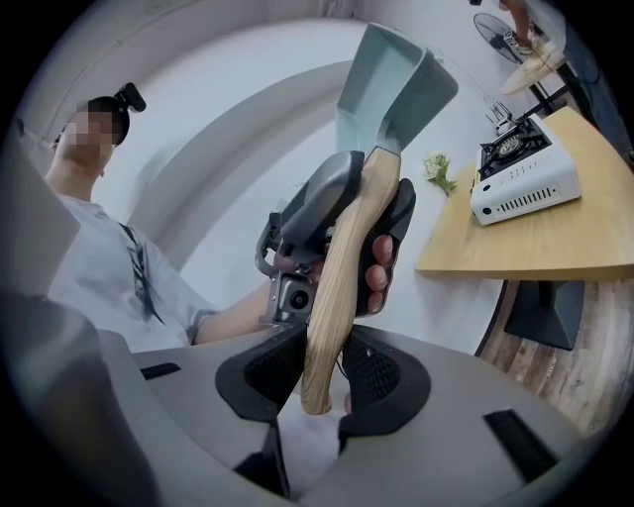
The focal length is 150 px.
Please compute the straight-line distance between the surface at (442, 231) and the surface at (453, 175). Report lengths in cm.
about 38.4 centimeters

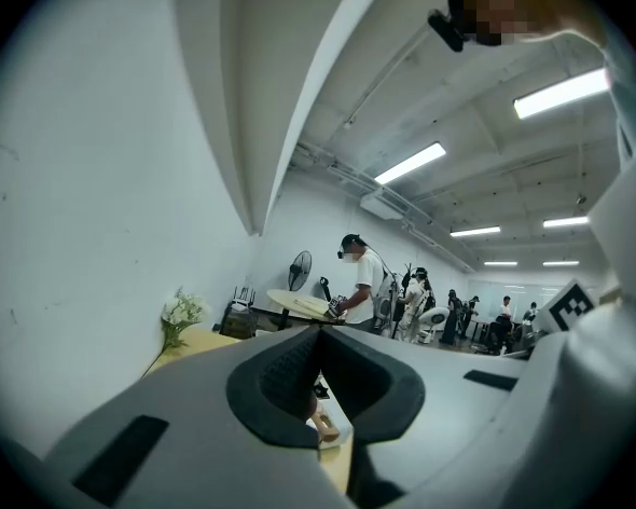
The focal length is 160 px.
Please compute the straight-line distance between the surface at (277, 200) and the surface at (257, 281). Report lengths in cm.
about 167.4 centimeters

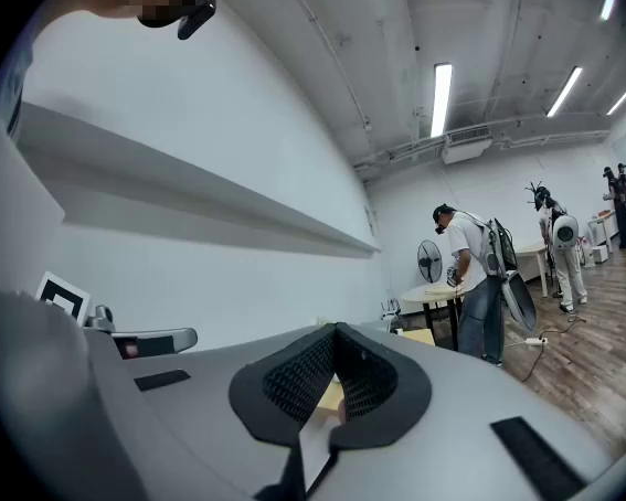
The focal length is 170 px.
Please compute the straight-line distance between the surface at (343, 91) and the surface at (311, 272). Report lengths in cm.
about 200.8 centimeters

